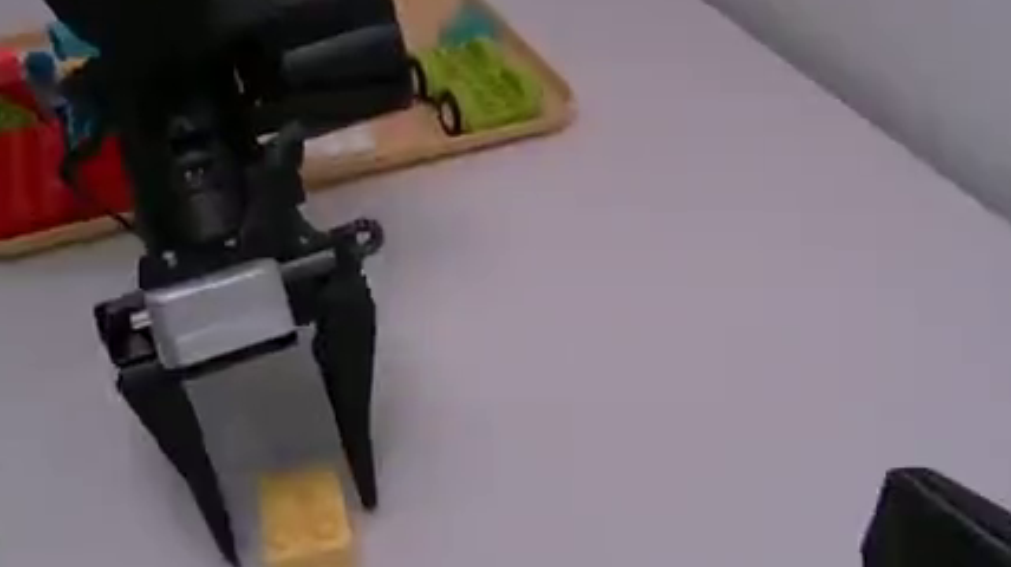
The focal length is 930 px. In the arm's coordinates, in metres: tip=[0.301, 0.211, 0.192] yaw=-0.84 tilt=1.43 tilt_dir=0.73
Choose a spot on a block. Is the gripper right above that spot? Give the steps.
Block: at (305, 518)
Where the gripper would land: below the picture
Gap right in the picture ≈ -0.052 m
Gap up in the picture ≈ 0.156 m
Picture right, in the arm's axes = (cos(yaw), sin(yaw)) = (cos(-0.84), sin(-0.84)) = (0.667, -0.745)
Picture up, in the arm's axes = (-sin(yaw), cos(yaw)) = (0.745, 0.667)
Move = gap right × picture right + gap up × picture up = -0.052 × (0.667, -0.745) + 0.156 × (0.745, 0.667) = (0.082, 0.143) m
Target = tip + move = (0.301, 0.211) + (0.082, 0.143) = (0.383, 0.354) m
Length of the move = √(0.082² + 0.143²) = 0.165 m
Lined up (within 0.02 m)? 0.165 ≥ 0.02, so no
